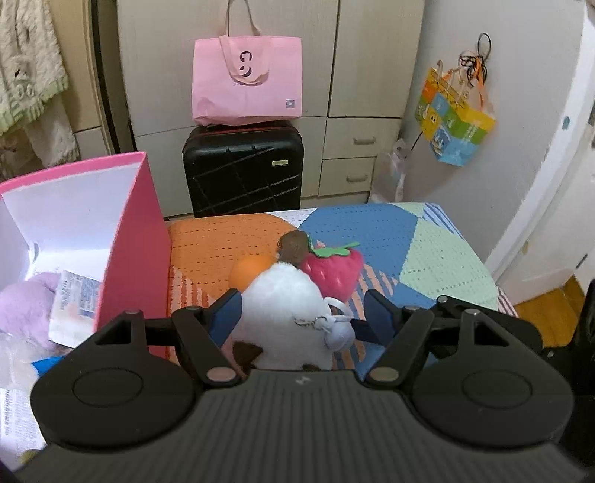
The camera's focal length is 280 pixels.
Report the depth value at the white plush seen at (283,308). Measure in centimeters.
Around 15.8 centimeters
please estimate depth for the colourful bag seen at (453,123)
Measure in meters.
Around 0.633 meters
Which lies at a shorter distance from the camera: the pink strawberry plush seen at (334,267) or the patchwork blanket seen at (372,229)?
The pink strawberry plush
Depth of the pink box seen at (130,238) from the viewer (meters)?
Around 0.152 meters
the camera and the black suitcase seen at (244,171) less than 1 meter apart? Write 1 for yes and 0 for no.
1
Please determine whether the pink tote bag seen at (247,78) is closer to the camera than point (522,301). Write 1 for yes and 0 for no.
1
